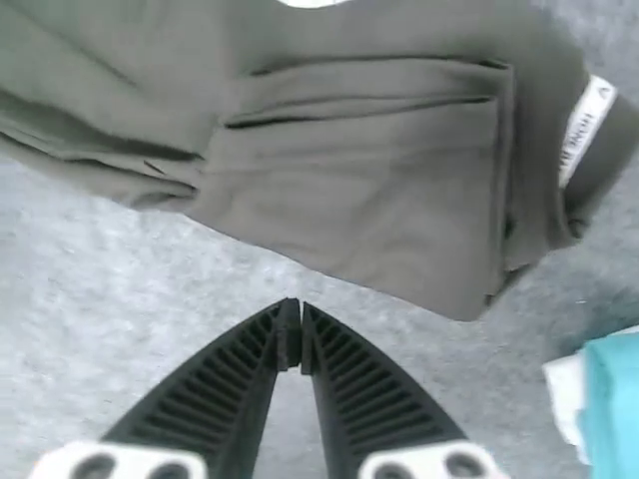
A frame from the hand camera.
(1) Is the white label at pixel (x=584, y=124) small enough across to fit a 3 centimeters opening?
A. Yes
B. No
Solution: A. Yes
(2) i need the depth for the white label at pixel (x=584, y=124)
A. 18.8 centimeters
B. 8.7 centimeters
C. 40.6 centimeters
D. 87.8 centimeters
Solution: A. 18.8 centimeters
